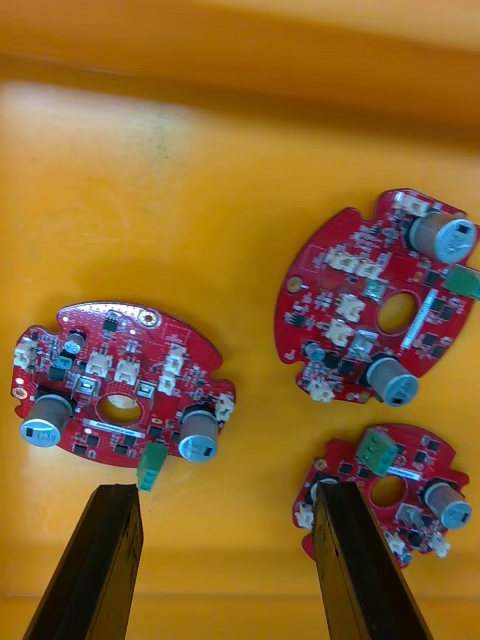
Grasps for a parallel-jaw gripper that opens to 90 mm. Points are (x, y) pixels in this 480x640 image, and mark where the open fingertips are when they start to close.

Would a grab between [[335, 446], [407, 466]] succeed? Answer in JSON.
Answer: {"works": true}

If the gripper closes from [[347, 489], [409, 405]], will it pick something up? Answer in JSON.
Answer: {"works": true}

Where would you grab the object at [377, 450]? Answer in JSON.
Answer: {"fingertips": [[351, 441], [402, 459]]}

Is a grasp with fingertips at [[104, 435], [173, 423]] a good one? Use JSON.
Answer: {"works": false, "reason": "misses"}

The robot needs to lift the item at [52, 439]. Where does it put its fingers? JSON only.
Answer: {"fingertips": [[5, 394], [92, 430]]}

